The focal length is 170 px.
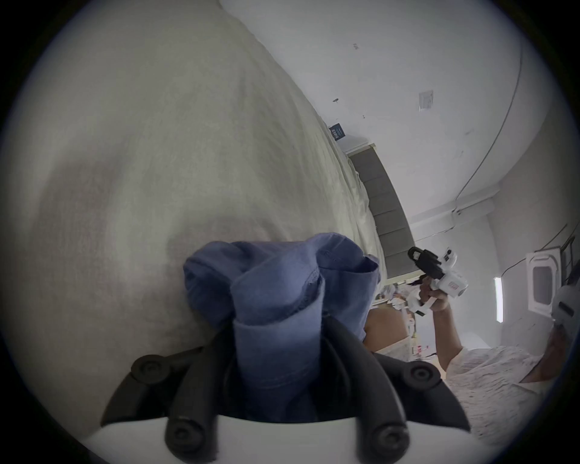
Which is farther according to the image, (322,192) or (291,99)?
(291,99)

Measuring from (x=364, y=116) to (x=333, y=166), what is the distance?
3.375ft

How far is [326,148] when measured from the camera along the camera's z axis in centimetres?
54.8

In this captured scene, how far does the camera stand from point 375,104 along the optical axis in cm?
98.4

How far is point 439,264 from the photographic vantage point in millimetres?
348

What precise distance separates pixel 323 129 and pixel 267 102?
1.939ft

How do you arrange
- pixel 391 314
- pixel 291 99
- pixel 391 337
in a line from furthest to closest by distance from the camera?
pixel 391 314, pixel 391 337, pixel 291 99

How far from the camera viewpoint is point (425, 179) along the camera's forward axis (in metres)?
2.189

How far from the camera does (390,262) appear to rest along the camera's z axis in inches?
43.57

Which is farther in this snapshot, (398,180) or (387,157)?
(398,180)

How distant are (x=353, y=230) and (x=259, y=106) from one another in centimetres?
42.7

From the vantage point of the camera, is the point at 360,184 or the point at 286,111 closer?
the point at 286,111

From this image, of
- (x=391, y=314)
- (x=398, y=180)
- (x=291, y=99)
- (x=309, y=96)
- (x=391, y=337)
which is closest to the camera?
(x=291, y=99)

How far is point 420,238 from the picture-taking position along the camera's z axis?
441.7cm

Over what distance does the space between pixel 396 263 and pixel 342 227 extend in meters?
0.989

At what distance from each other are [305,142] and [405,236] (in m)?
1.143

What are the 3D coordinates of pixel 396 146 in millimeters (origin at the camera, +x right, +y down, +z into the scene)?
(1135, -925, 1456)

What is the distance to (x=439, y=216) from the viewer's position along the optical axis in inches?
156.02

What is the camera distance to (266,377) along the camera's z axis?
0.174ft

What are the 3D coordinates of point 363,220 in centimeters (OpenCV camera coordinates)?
(38.8, -6.3, 85.7)

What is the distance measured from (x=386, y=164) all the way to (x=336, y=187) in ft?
5.939

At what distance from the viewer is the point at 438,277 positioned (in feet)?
1.118

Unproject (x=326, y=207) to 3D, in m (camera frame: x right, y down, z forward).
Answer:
(0.067, -0.046, 0.314)
